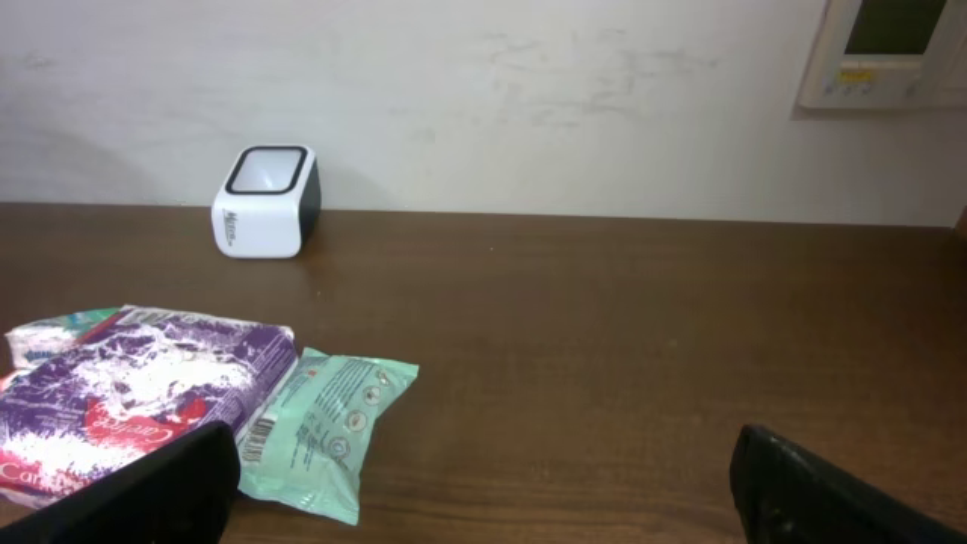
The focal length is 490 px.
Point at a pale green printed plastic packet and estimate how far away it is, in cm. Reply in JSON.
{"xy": [307, 438], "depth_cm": 26.0}
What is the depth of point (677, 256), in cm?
53.1
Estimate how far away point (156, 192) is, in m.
0.64
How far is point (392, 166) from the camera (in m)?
0.60
